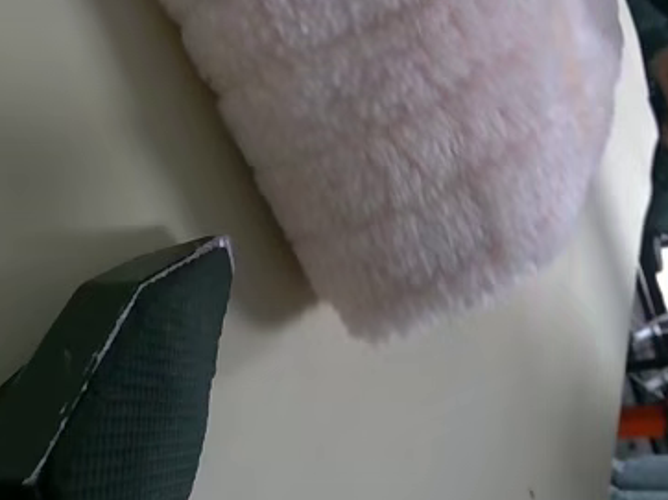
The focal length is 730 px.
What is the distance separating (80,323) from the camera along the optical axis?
73 mm

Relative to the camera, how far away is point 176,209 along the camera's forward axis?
9.7 centimetres

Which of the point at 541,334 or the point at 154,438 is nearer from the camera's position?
the point at 154,438

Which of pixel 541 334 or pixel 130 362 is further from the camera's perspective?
pixel 541 334

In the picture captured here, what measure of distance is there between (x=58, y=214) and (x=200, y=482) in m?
0.037

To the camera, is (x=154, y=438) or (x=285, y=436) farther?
(x=285, y=436)

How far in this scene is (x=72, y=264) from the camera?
0.085 m

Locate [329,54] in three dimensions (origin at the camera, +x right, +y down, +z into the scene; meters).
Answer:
(0.000, -0.024, 0.090)

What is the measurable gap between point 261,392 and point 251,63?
0.045 metres

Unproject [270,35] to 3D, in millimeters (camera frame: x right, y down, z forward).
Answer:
(-8, -27, 90)

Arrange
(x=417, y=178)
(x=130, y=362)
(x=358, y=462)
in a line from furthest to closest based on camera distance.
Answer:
(x=358, y=462) > (x=417, y=178) > (x=130, y=362)

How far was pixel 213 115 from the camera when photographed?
0.103m

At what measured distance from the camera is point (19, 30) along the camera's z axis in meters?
0.084

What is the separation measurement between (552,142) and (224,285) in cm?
4.9

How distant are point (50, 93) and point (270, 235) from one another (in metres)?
0.036

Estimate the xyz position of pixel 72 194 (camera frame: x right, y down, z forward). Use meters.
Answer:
(-0.030, -0.007, 0.087)

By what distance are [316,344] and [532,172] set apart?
0.142 feet

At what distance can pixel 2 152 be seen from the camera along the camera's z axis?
0.080 m

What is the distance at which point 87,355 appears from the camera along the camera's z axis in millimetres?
69

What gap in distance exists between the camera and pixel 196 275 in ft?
0.281

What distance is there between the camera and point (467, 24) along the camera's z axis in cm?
8.9

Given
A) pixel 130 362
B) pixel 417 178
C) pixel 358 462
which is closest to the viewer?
pixel 130 362

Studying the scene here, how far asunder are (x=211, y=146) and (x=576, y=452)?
0.184 meters
